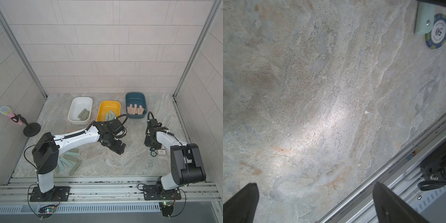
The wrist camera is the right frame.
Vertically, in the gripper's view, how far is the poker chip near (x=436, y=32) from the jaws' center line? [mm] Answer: Up 108 millimetres
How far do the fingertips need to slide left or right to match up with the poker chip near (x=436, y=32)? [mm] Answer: Right 167 millimetres
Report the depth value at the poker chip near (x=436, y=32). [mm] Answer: 173 millimetres
